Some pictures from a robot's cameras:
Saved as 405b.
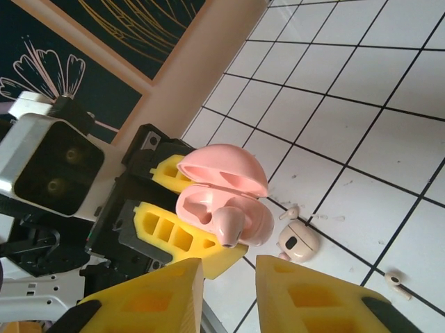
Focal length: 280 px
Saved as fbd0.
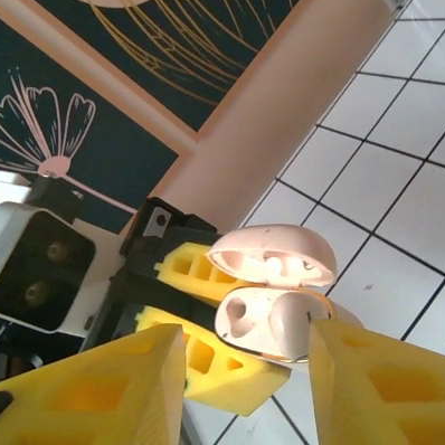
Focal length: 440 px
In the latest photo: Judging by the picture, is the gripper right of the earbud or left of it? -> Left
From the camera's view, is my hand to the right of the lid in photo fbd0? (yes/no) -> No
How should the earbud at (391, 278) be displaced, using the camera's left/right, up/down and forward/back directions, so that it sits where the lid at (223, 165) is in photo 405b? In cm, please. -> 18.7 centimetres to the left, 12.1 centimetres up, 18.1 centimetres back
